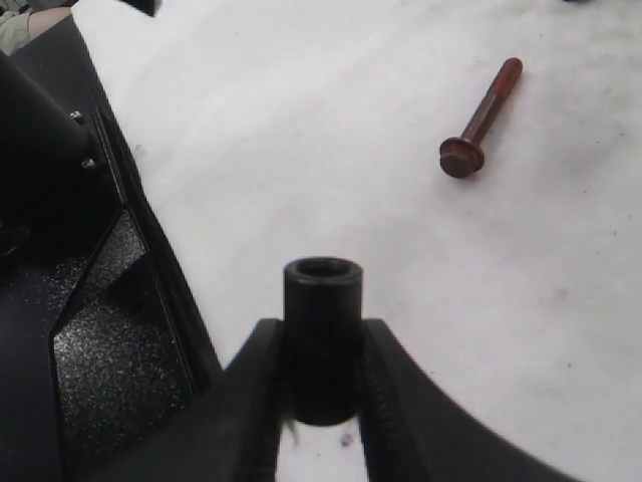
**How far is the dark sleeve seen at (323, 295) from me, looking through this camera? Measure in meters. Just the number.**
0.102

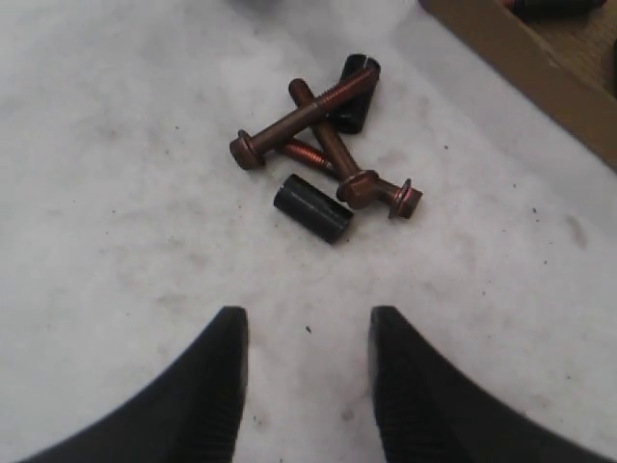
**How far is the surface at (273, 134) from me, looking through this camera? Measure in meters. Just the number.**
0.215

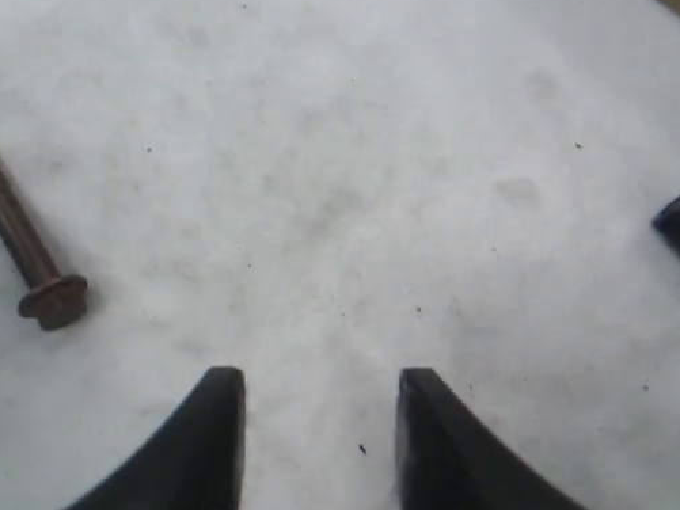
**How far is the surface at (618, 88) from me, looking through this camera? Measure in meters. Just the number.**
0.196

